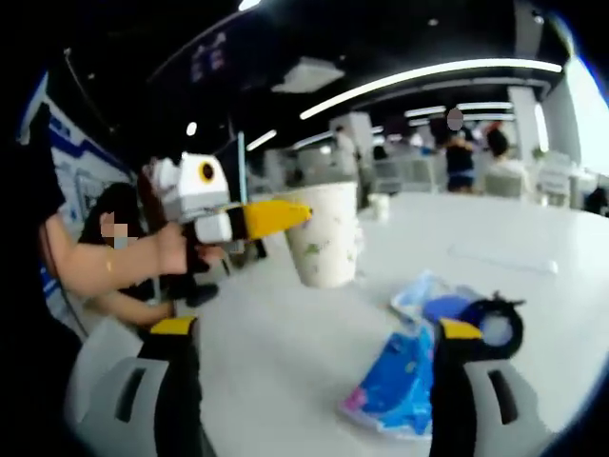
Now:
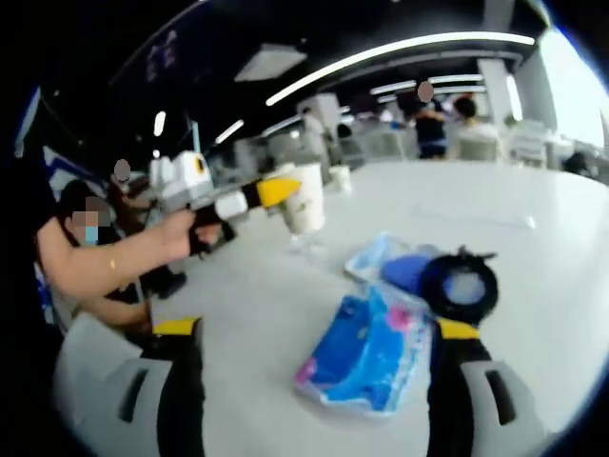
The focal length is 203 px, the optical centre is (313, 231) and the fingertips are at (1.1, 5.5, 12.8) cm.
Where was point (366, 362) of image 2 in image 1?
[414, 394]
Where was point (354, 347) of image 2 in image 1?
[403, 380]
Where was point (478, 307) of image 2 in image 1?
[505, 349]
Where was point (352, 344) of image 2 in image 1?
[401, 377]
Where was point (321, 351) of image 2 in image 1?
[369, 382]
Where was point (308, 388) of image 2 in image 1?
[361, 417]
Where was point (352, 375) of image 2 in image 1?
[401, 405]
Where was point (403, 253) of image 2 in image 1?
[443, 293]
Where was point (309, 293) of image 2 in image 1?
[353, 324]
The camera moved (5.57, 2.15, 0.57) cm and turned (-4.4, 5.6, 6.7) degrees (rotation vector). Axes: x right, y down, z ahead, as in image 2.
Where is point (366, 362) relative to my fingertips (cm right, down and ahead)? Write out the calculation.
Match in image 1: (414, 394)
Lens distortion: too large to triangulate
Depth by eye: about 14.9 cm
Right of the camera: about 4.8 cm
Down from the camera: about 11.7 cm
Offset = (right, down, depth) - fingertips = (4.8, 11.7, 14.9) - (1.1, 5.5, 12.8) = (3.7, 6.2, 2.1) cm
Between the fingers? no
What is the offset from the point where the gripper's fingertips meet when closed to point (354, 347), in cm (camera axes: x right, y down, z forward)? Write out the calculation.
Match in image 1: (403, 380)
Lens distortion: too large to triangulate
Depth by eye: about 16.9 cm
Right of the camera: about 4.0 cm
Down from the camera: about 11.2 cm
Offset = (right, down, depth) - fingertips = (4.0, 11.2, 16.9) - (1.1, 5.5, 12.8) = (2.9, 5.7, 4.1) cm
Between the fingers? no
